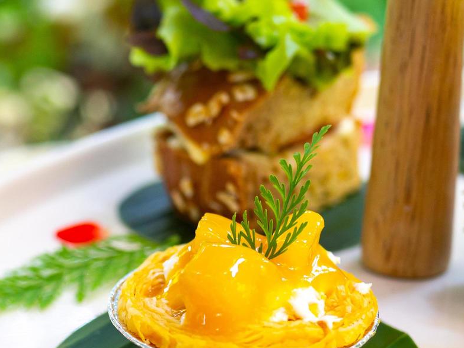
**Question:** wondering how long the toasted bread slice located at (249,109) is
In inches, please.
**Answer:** Approx. 2.4 inches.

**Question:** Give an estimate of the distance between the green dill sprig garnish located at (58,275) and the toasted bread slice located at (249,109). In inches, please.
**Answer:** Approx. 3.0 inches.

